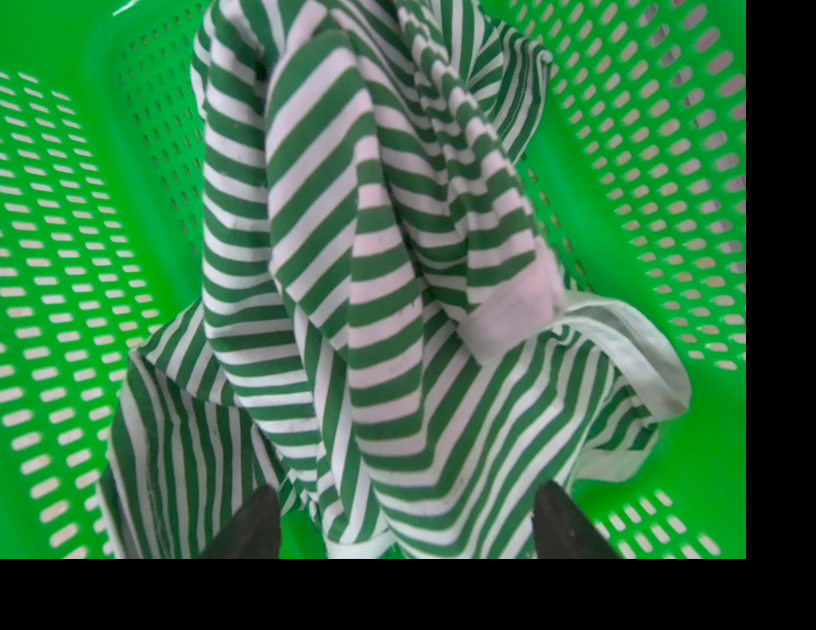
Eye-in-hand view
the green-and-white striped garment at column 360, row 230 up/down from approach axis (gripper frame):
56 millimetres up.
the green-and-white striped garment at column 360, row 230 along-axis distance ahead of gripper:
22 millimetres.
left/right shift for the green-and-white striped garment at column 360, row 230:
8 millimetres left.
